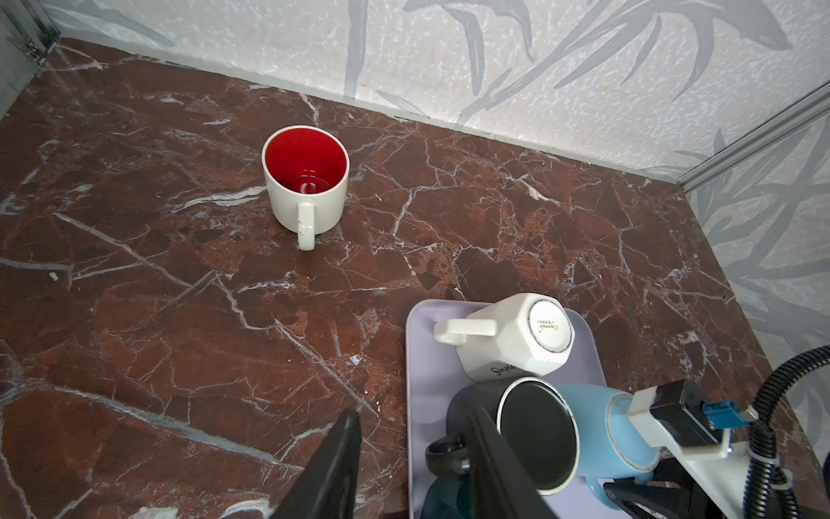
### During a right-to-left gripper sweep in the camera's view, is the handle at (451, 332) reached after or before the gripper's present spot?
before

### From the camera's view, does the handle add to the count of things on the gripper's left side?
no

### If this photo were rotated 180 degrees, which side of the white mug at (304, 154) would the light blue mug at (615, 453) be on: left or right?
left

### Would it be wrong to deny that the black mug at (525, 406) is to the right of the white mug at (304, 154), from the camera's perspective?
yes

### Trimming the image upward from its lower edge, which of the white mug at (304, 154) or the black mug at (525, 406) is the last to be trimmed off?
the white mug

